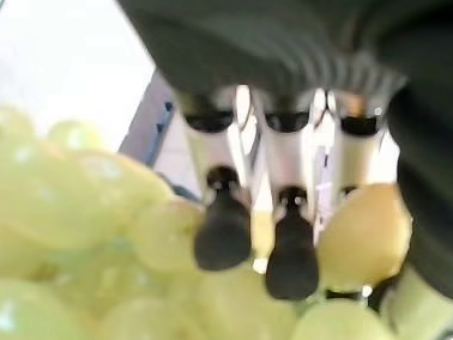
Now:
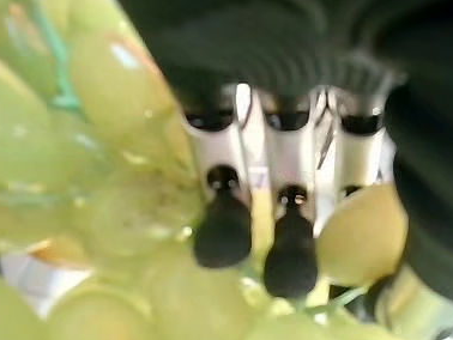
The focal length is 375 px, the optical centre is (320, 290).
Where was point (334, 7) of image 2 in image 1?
on the gripper
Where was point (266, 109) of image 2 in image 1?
on the gripper
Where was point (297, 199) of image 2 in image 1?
on the gripper
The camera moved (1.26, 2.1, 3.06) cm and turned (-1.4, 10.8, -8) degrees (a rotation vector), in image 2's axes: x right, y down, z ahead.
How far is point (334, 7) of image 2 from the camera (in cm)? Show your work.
Match in image 1: it moves with the camera, so can't triangulate
Depth ≈ 5.0 cm
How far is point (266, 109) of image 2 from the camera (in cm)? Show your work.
Match in image 1: it moves with the camera, so can't triangulate
Depth ≈ 10.5 cm
